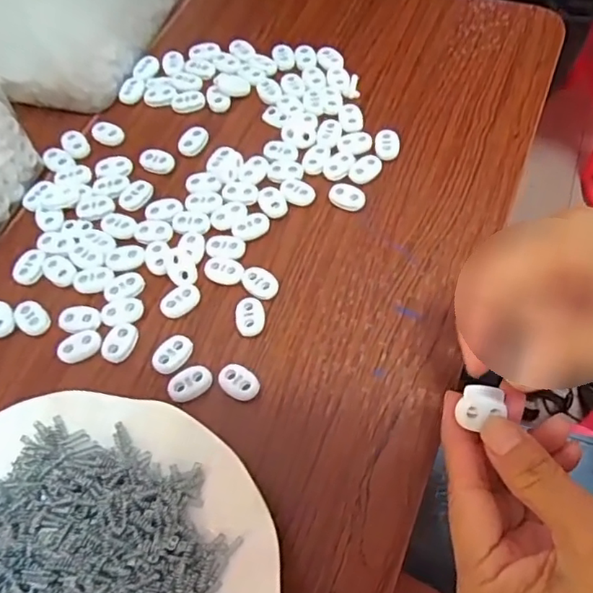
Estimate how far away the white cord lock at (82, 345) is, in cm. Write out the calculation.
Opposite edges: (57, 357), (101, 336)
True size ~ 2.6 cm
Size in pixels = sqrt((101 - 57)**2 + (357 - 336)**2) = 49 px
Focal length ~ 570 px
Depth = focal length * true size / size in pixels = 570 * 2.6 / 49 = 30.2 cm
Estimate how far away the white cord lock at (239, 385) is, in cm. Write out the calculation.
Opposite edges: (221, 369), (256, 396)
True size ~ 2.3 cm
Size in pixels = sqrt((256 - 221)**2 + (396 - 369)**2) = 44 px
Depth = focal length * true size / size in pixels = 570 * 2.3 / 44 = 29.8 cm
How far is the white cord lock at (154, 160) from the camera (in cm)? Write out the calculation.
Opposite edges: (138, 162), (175, 162)
True size ~ 2.4 cm
Size in pixels = 175 - 138 = 37 px
Depth = focal length * true size / size in pixels = 570 * 2.4 / 37 = 37.0 cm
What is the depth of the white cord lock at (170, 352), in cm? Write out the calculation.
Opposite edges: (155, 370), (189, 339)
True size ~ 2.5 cm
Size in pixels = sqrt((189 - 155)**2 + (370 - 339)**2) = 46 px
Depth = focal length * true size / size in pixels = 570 * 2.5 / 46 = 31.0 cm
